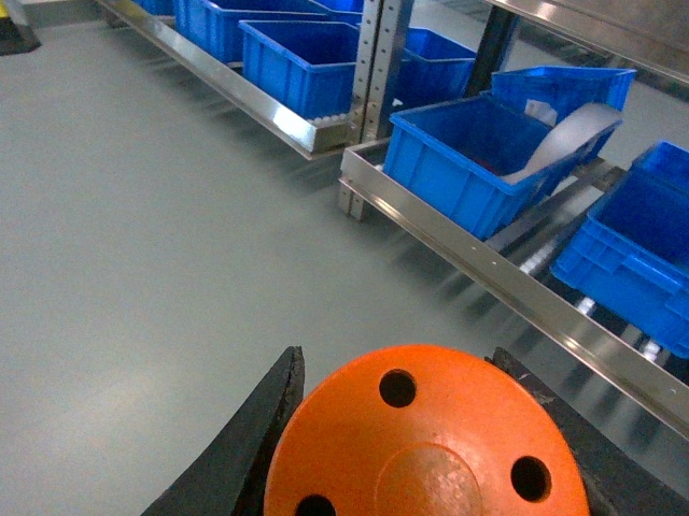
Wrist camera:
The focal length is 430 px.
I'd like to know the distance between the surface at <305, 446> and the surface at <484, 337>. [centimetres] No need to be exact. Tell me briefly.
130 centimeters or so.
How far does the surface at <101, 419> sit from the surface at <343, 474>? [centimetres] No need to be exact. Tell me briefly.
Just about 113 centimeters.
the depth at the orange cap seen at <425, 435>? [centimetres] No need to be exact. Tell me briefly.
6 centimeters or so.
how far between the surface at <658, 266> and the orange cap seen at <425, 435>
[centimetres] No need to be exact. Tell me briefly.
approx 99 centimeters
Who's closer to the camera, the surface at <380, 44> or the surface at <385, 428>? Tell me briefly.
The surface at <385, 428>, by the look of it.
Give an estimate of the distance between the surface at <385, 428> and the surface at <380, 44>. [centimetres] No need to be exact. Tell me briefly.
Best guess: 120 centimeters.
